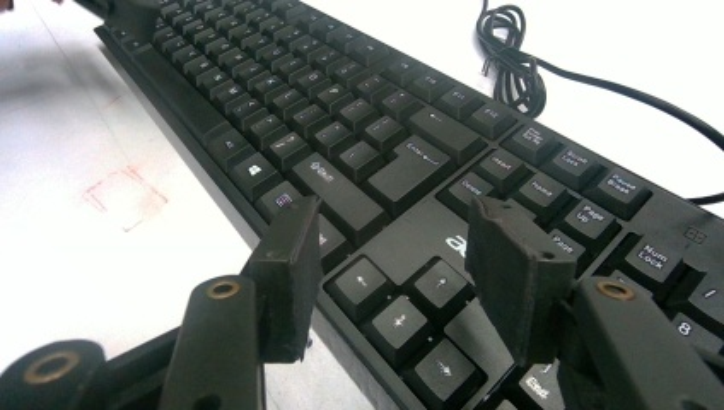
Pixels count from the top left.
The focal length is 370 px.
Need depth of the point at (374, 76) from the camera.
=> ~19.5 centimetres
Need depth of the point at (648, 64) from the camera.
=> ~22.5 centimetres
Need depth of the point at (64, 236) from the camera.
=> ~17.3 centimetres
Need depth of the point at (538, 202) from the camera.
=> ~13.7 centimetres
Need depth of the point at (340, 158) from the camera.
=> ~16.1 centimetres
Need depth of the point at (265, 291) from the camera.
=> ~7.2 centimetres
